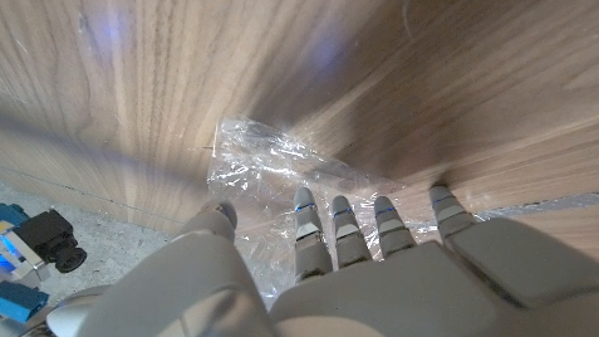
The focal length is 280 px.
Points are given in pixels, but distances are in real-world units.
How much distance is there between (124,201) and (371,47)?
0.471 m

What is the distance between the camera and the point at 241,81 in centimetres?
14.1

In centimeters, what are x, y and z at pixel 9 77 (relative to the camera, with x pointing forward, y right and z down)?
(19.0, -18.1, -5.1)

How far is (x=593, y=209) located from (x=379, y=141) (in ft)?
0.477

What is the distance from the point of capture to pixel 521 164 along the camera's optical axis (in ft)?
0.473

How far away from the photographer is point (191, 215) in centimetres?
44.1

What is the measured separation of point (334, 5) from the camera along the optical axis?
0.097m

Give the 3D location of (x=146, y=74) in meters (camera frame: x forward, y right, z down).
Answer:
(0.154, -0.079, -0.044)

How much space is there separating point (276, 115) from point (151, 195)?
11.59 inches

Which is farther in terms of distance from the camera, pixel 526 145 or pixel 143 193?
pixel 143 193

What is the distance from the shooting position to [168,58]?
140 millimetres

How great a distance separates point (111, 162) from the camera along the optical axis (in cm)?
29.6

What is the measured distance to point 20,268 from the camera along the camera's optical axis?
7.08 inches

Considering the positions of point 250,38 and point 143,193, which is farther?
point 143,193

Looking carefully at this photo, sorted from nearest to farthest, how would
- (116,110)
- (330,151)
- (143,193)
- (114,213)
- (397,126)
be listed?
(397,126), (330,151), (116,110), (143,193), (114,213)

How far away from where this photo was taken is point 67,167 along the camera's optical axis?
13.85 inches

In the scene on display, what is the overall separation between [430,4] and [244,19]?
0.211 ft

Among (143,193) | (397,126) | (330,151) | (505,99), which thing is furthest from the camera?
(143,193)

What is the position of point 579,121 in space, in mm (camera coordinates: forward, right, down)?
(112, 116, -18)

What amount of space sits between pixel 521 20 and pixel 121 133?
0.251 m

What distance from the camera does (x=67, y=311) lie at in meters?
0.148

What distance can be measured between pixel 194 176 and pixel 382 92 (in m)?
0.211

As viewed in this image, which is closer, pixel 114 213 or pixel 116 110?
pixel 116 110
